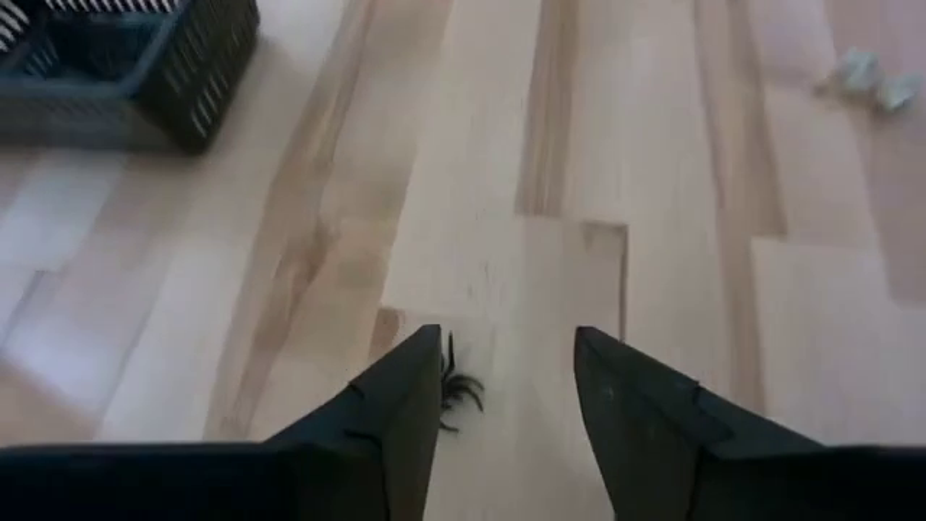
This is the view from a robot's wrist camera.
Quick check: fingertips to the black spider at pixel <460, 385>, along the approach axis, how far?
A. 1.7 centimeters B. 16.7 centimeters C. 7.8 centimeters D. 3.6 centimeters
D

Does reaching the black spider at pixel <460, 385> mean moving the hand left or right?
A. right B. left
B

